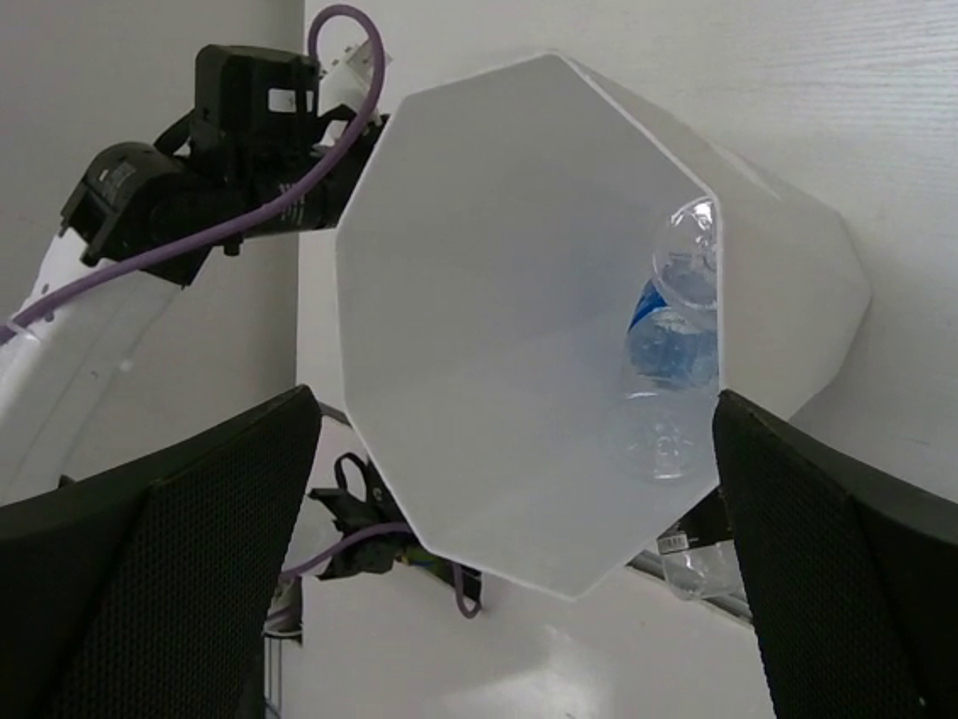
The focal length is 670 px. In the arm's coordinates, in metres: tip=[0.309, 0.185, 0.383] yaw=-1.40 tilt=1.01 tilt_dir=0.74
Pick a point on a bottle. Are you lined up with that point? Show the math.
Bottle: at (699, 557)
Where the gripper would land if lowered straight down: (793, 334)
Offset right in the image ≈ -0.105 m
Offset up in the image ≈ -0.178 m
Image right, in the arm's axes = (cos(yaw), sin(yaw)) = (cos(-1.40), sin(-1.40)) = (0.170, -0.985)
Image up, in the arm's axes = (-sin(yaw), cos(yaw)) = (0.985, 0.170)
Move = offset right × image right + offset up × image up = -0.105 × (0.170, -0.985) + (-0.178) × (0.985, 0.170) = (-0.193, 0.073) m
Target = tip + move = (0.309, 0.185) + (-0.193, 0.073) = (0.116, 0.258) m
Distance to move = √((-0.193)² + 0.073²) = 0.206 m
Lined up (within 0.02 m)? 0.206 ≥ 0.02, so no
